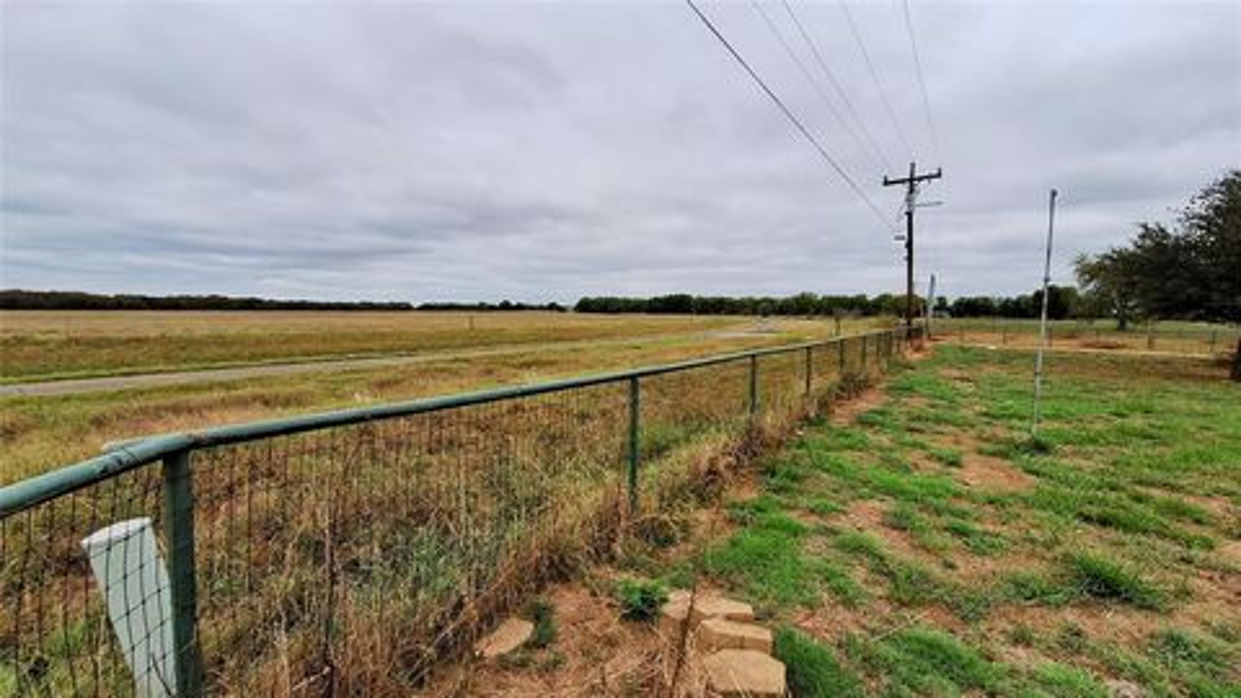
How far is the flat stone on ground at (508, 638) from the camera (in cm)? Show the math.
Endpoints: (479, 657), (530, 620)
Physical span ≈ 31.4 cm
Span in the image = sqrt((530 - 479)^2 + (657 - 620)^2) = 63 px
Focal length ≈ 610 px
Distance from the camera = focal length * physical span / span in the image = 610 * 31.4 / 63 = 304.0 cm
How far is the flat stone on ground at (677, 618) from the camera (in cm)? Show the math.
Endpoints: (680, 592), (671, 639)
Physical span ≈ 24.7 cm
Span in the image = sqrt((680 - 671)^2 + (639 - 592)^2) = 48 px
Distance from the camera = focal length * physical span / span in the image = 610 * 24.7 / 48 = 313.9 cm
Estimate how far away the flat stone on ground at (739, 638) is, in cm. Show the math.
Endpoints: (696, 633), (773, 637)
Physical span ≈ 35.8 cm
Span in the image = sqrt((773 - 696)^2 + (637 - 633)^2) = 77 px
Distance from the camera = focal length * physical span / span in the image = 610 * 35.8 / 77 = 283.6 cm
